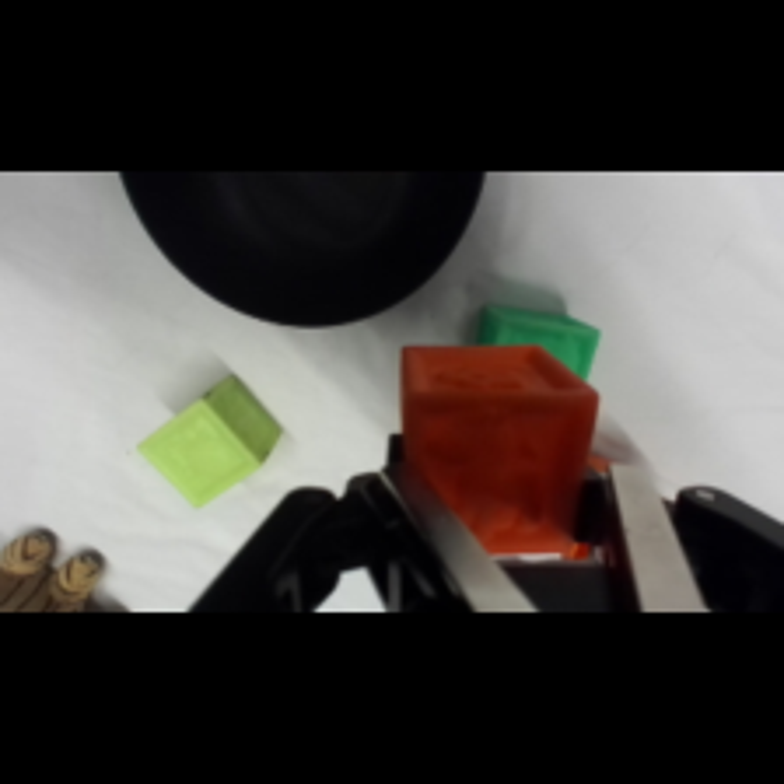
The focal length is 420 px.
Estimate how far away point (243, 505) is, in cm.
32.7
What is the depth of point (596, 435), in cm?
30.3
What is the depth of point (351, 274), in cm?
25.3
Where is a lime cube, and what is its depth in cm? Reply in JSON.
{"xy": [211, 439], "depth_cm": 25.6}
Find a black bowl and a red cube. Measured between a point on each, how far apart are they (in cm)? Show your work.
Black bowl: at (302, 243), depth ≈ 26.5 cm
Red cube: at (498, 439), depth ≈ 11.7 cm
Difference in the image plane ≈ 13.8 cm
Depth difference = 26.5 - 11.7 = 14.8 cm
Straight-line distance = √(difference in the image plane² + depth difference²) = √(13.8² + 14.8²) = 20.2 cm
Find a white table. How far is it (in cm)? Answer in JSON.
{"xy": [71, 334], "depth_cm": 29.0}
